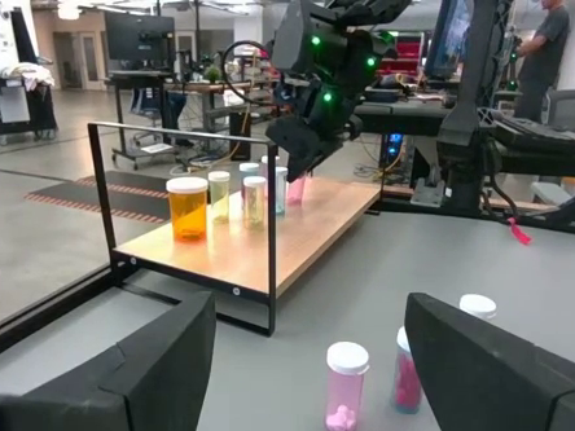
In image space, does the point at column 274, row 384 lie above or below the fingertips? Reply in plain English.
In the image, the point at column 274, row 384 is below the fingertips.
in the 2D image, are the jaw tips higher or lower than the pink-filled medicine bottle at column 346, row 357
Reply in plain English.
The jaw tips are higher in the 2D image.
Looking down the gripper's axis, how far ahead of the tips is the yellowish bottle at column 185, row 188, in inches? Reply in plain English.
14.2 inches or so.
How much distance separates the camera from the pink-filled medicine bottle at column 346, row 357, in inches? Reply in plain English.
11.0 inches.
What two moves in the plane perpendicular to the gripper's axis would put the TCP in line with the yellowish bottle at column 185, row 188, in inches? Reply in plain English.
Move 4.3 inches left and 2.1 inches down.
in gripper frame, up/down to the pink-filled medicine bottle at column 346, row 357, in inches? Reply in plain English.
It's 4.5 inches down.
